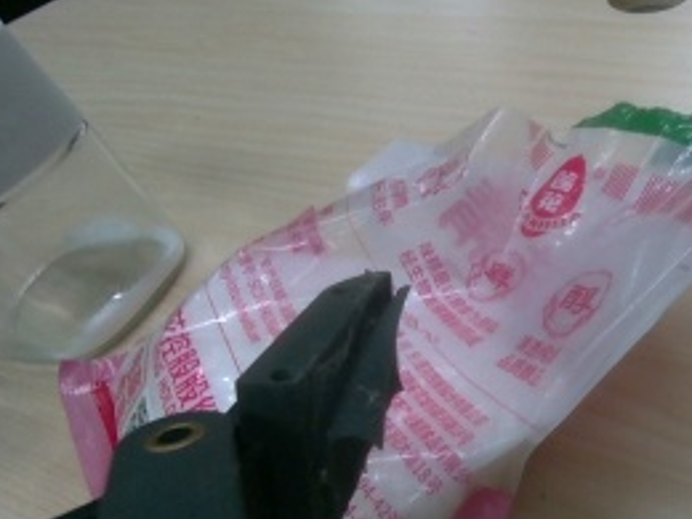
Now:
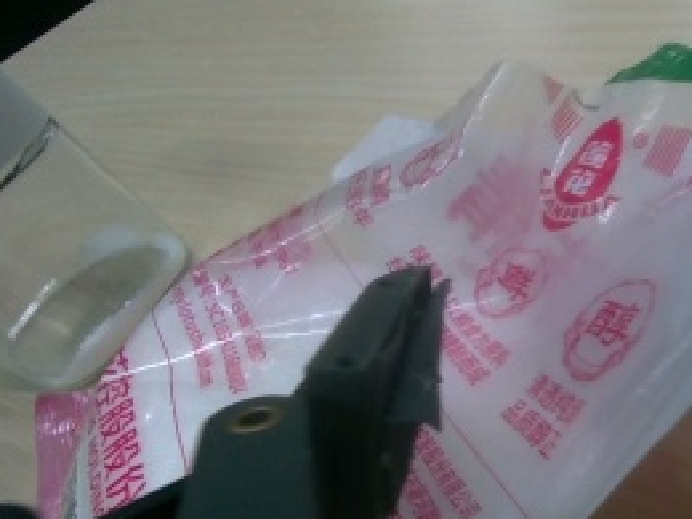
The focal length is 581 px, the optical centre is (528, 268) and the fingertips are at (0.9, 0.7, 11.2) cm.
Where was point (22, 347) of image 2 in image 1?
[21, 323]
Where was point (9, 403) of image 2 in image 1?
[6, 374]
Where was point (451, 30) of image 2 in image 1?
[428, 65]
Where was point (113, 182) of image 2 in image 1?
[127, 177]
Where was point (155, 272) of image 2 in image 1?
[155, 263]
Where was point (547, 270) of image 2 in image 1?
[525, 266]
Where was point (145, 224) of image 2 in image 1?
[146, 218]
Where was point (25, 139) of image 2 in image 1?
[63, 138]
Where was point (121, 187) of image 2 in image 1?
[133, 182]
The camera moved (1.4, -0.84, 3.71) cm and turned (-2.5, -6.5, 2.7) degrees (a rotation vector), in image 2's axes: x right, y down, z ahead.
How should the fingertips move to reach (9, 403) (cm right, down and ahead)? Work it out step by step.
In image 1: (6, 374)
Lens distortion: small
With the camera's turn undone = (6, 374) rotated by (2.5, 6.5, -2.7) degrees = (122, 361)
Shift in x = 122 - 9 = 113 px
Pixels from centre = 122 - 528 = -406 px
Depth = (focal length * move right - pixels from centre * move ahead) / shift = (581 * 1.4 - (-406) * 3.71) / 113 = (813.4 - (-1506.26)) / 113 = 2319.66 / 113 = 20.5 cm
Right of the camera ~ -18.5 cm
Down from the camera ~ 4.8 cm
Offset = (right, down, depth) - fingertips = (-18.5, 4.8, 20.5) - (0.9, 0.7, 11.2) = (-19.4, 4.1, 9.3) cm
Is that point where the fingertips would close? no
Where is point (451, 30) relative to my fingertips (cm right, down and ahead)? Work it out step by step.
In image 1: (428, 65)
Lens distortion: small
With the camera's turn undone = (428, 65) rotated by (2.5, 6.5, -2.7) degrees = (484, 43)
Shift in x = 484 - 451 = 33 px
Pixels from centre = 484 - 528 = -44 px
Depth = (focal length * move right - pixels from centre * move ahead) / shift = (581 * 1.4 - (-44) * 3.71) / 33 = (813.4 - (-163.24)) / 33 = 976.64 / 33 = 29.6 cm
Right of the camera = (x - centre x) * depth / focal length = (451 - 528) * 29.6 / 581 = -3.9 cm
Down from the camera = (y - centre y) * depth / focal length = (30 - 268) * 29.6 / 581 = -12.1 cm
Offset = (right, down, depth) - fingertips = (-3.9, -12.1, 29.6) - (0.9, 0.7, 11.2) = (-4.8, -12.8, 18.4) cm
Is that point where the fingertips would close? no
